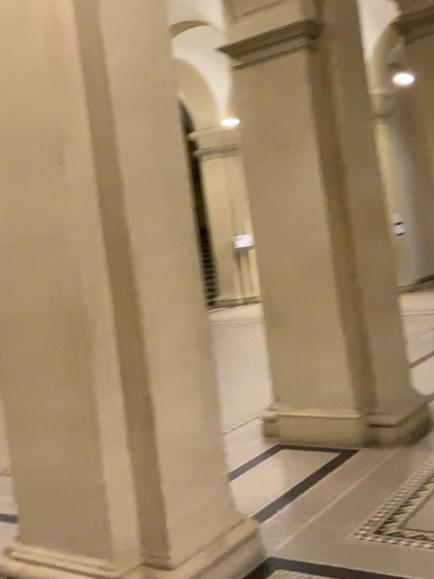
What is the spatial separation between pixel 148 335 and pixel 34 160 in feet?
3.23

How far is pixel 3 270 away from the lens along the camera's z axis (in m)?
3.59

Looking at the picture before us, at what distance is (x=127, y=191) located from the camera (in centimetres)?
345

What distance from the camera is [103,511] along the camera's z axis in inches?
136

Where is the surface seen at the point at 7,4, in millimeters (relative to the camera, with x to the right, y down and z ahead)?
(-1006, -1358, 3400)

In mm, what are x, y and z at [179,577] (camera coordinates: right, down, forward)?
(-169, 1277, 3395)

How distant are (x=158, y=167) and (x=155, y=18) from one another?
0.77 meters

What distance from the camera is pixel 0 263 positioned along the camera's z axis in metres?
3.59

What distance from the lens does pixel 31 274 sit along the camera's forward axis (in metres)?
3.50

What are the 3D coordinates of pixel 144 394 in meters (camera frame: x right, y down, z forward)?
(-0.34, 0.49, 3.47)

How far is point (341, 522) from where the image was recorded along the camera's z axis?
163 inches

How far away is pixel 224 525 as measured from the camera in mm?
3731

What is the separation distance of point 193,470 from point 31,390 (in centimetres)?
87

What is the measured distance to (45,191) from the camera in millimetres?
3410

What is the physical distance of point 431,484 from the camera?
14.8ft
